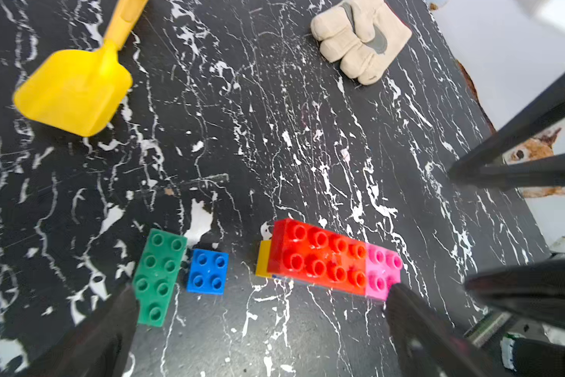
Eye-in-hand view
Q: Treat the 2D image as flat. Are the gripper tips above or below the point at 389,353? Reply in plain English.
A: The gripper tips appear above the point at 389,353 in the 2D image.
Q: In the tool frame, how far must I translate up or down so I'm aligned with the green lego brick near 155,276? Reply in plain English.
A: The up/down move of the end effector in its own frame that lines it up with the green lego brick near 155,276 is 86 millimetres down.
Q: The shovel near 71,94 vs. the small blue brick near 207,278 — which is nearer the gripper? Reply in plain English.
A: Relative to the fingertips, the closer of the shovel near 71,94 and the small blue brick near 207,278 is the small blue brick.
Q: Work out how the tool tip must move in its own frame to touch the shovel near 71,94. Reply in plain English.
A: The TCP reaches the shovel near 71,94 after a tool-frame translation of 172 millimetres left, 28 millimetres up and 164 millimetres forward.
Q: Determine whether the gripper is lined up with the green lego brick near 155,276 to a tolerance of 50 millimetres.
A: No
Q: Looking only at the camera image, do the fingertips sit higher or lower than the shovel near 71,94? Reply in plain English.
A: The fingertips are lower in the camera image.
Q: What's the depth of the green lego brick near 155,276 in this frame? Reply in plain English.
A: The green lego brick near 155,276 is at a depth of 203 millimetres.
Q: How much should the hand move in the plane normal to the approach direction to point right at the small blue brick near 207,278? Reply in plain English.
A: To center the small blue brick near 207,278 on the tool axis, the gripper moves 48 millimetres left and 100 millimetres down.
